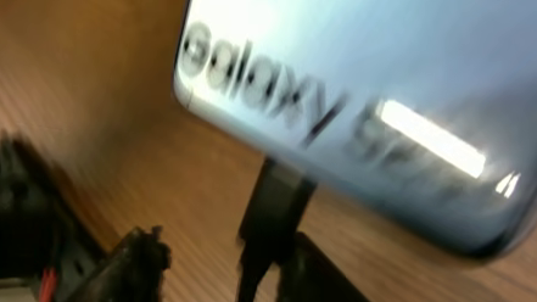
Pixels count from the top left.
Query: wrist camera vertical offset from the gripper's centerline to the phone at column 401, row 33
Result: Up: 55 mm.
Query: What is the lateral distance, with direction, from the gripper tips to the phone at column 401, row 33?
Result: Right: 29 mm.
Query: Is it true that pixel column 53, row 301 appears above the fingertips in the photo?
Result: No.
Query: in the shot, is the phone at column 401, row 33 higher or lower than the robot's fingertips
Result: Higher.
